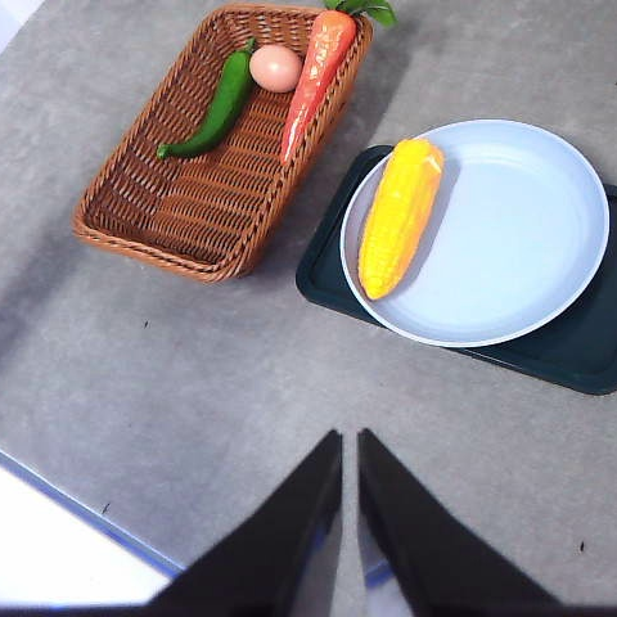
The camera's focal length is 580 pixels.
Question: Is the green pepper at (215, 109)'s center x pixel coordinate greater than the red-orange carrot's?
Answer: no

Question: After turning the image 90 degrees clockwise, is the yellow-orange corn below or above the pinkish egg-like ball?
Answer: below

Question: To widen the gap between the pinkish egg-like ball and the yellow-orange corn by nudging only the yellow-orange corn, which side of the yellow-orange corn do you touch, left or right, in the camera's view?
Answer: left

Question: Which side of the red-orange carrot, left or right as the camera sees it, would you poke so that it slides farther from the green pepper at (215, 109)?
Answer: left

